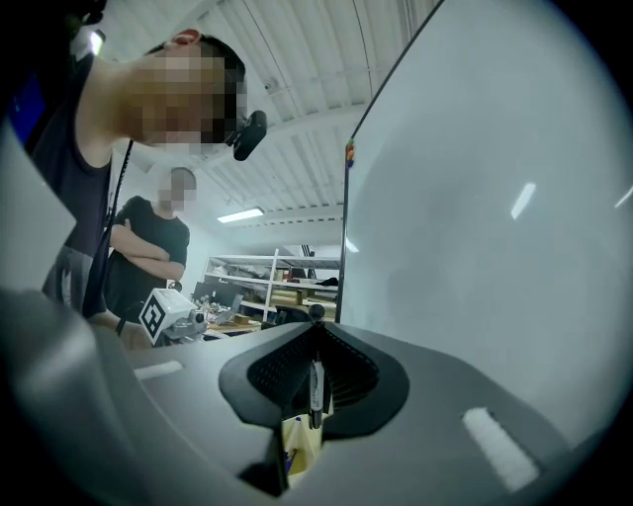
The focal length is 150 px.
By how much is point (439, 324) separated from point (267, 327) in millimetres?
1088

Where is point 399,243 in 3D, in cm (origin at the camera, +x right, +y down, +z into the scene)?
(9.9, -0.9, 17.4)

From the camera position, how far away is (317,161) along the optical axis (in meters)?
1.755

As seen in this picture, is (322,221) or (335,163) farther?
(322,221)

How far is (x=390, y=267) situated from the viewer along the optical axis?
0.182 meters

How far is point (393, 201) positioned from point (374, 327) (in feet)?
0.586

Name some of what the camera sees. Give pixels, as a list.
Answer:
- box [296,441]
- marker [315,382]

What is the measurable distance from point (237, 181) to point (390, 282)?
2.748 meters

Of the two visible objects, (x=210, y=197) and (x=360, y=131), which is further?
(x=210, y=197)

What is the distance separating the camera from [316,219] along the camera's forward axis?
310.9 cm

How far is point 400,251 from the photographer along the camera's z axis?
0.560ft

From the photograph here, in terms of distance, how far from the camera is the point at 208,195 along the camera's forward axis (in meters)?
2.484

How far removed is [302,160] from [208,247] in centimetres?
281.4

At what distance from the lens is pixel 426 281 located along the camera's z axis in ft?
0.414

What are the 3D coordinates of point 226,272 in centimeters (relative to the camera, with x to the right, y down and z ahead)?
(-208.0, 47.7, 299.7)

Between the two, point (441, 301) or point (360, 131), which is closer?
point (441, 301)

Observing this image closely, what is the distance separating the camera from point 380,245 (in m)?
0.211

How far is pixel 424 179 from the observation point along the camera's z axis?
0.475 ft
